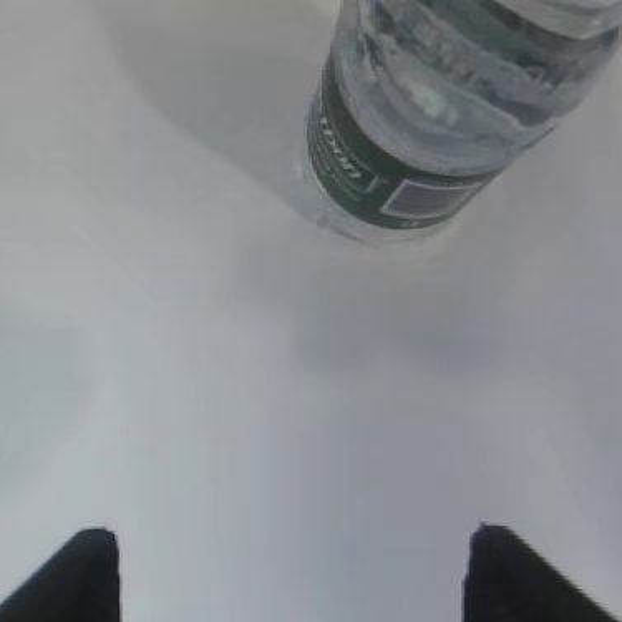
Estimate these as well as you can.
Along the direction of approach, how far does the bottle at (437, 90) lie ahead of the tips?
About 8 cm
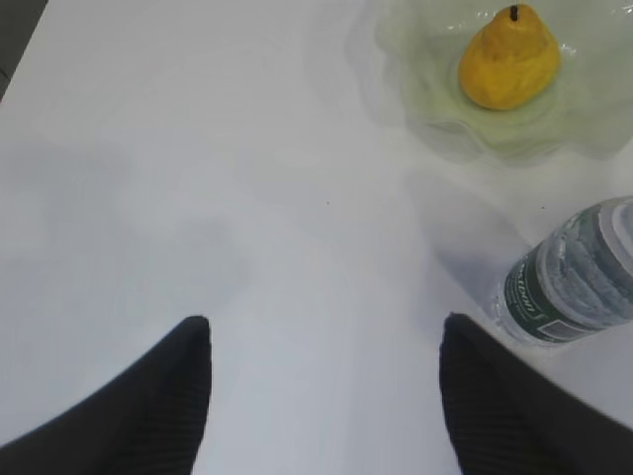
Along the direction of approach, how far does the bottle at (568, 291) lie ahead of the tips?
About 12 cm
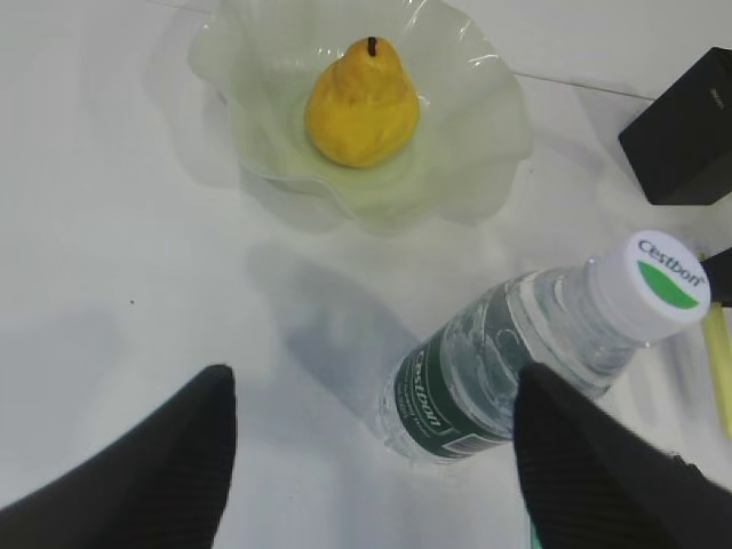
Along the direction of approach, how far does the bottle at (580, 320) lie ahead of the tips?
About 6 cm
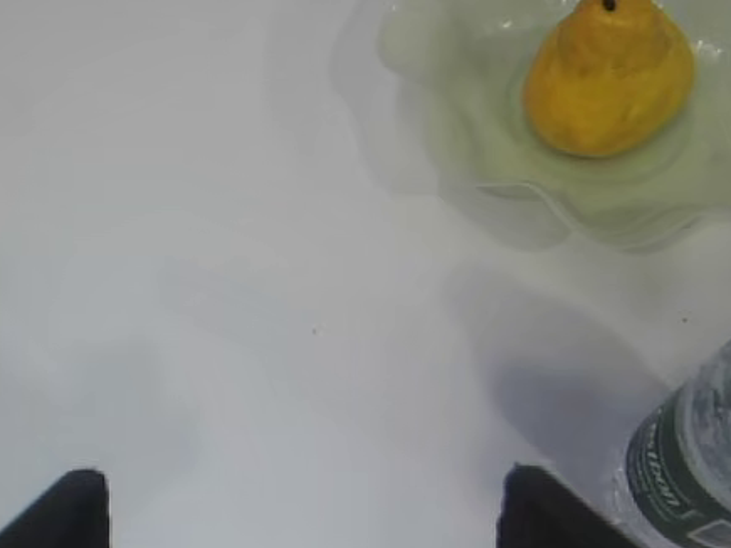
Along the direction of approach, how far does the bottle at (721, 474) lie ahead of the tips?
About 11 cm
